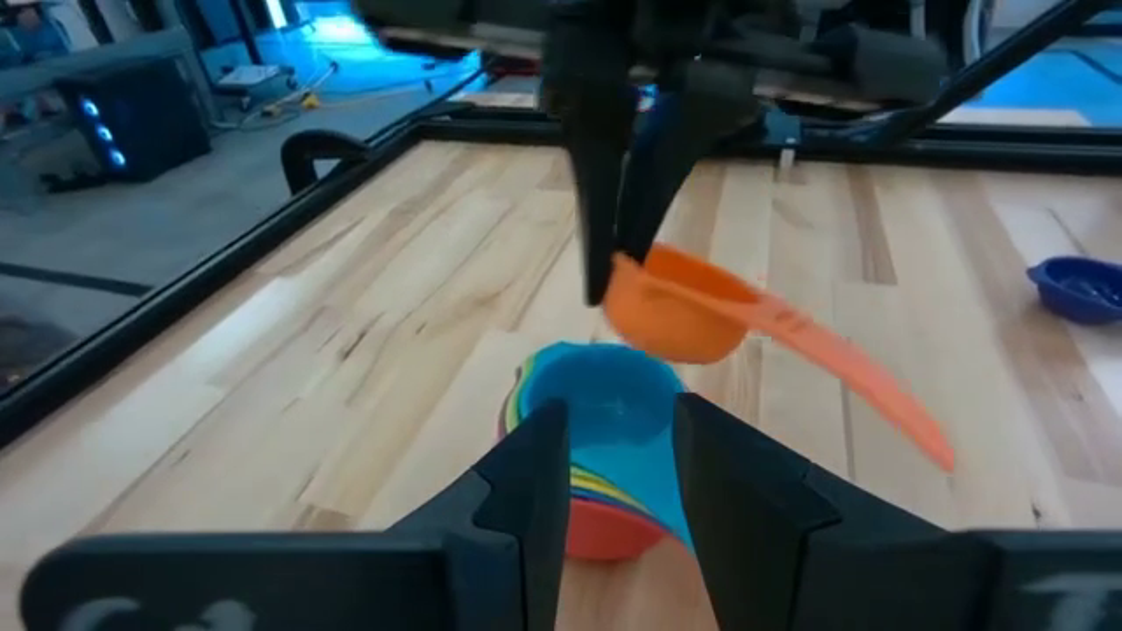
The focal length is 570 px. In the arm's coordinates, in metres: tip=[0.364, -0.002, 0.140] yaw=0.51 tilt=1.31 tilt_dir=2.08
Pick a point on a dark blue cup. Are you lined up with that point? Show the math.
Dark blue cup: at (1079, 279)
Spot straight below the gripper: below the picture
Gap right in the picture ≈ 0.318 m
Gap up in the picture ≈ 0.235 m
Picture right, in the arm's axes = (cos(yaw), sin(yaw)) = (cos(0.51), sin(0.51)) = (0.873, 0.488)
Picture up, in the arm's axes = (-sin(yaw), cos(yaw)) = (-0.488, 0.873)
Move = gap right × picture right + gap up × picture up = 0.318 × (0.873, 0.488) + 0.235 × (-0.488, 0.873) = (0.163, 0.360) m
Goal = tip + move = (0.364, -0.002) + (0.163, 0.360) = (0.527, 0.358) m
Length of the move = √(0.163² + 0.360²) = 0.395 m
Lined up (within 0.02 m)? 0.395 ≥ 0.02, so no
